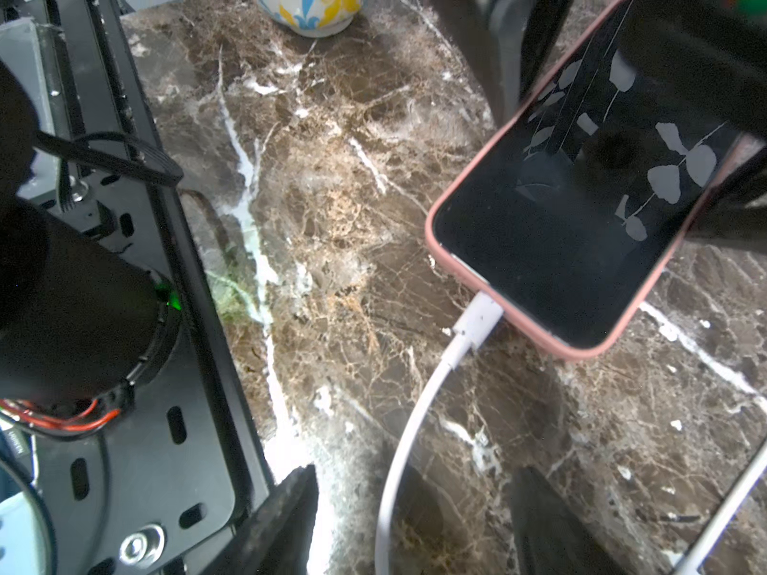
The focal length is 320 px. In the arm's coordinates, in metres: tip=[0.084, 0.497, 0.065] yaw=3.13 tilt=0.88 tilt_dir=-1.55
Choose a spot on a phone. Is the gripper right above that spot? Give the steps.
Phone: at (559, 222)
Where the gripper would land: (414, 469)
Gap right in the picture ≈ 0.049 m
Gap up in the picture ≈ 0.073 m
Picture right, in the arm's axes = (cos(yaw), sin(yaw)) = (cos(3.13), sin(3.13)) = (-1.000, 0.012)
Picture up, in the arm's axes = (-sin(yaw), cos(yaw)) = (-0.012, -1.000)
Move = gap right · picture right + gap up · picture up = 0.049 · (-1.000, 0.012) + 0.073 · (-0.012, -1.000) = (-0.050, -0.072) m
Goal = tip + move = (0.084, 0.497) + (-0.050, -0.072) = (0.034, 0.425) m
Length of the move = √((-0.050)² + (-0.072)²) = 0.088 m
Lined up (within 0.02 m)? 0.088 ≥ 0.02, so no
